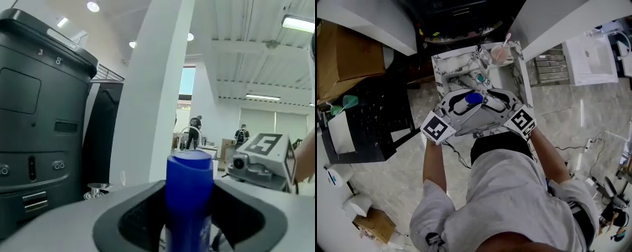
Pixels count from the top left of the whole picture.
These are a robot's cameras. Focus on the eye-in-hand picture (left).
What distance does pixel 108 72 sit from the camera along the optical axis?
622.9 centimetres

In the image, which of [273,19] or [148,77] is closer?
[148,77]

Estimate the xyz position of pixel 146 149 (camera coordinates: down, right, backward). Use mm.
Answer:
(99, -48, -553)

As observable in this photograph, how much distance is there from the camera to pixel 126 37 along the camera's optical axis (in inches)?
213.54

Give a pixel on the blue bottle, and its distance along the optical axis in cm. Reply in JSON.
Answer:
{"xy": [190, 227], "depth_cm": 8.7}

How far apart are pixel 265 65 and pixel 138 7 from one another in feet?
15.287

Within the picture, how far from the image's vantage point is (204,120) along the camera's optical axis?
5.292 meters

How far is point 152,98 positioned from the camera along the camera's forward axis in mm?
558

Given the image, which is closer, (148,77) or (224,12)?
(148,77)

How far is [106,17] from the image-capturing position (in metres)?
4.284

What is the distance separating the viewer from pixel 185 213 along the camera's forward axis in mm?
90

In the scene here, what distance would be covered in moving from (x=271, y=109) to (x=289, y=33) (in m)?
4.103

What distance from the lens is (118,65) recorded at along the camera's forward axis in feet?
21.864

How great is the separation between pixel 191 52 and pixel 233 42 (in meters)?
3.819

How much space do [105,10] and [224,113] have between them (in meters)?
6.503

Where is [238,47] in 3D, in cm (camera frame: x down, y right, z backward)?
(-144.9, 142.2, -173.9)

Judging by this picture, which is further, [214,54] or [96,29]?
[96,29]

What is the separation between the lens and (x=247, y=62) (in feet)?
7.217
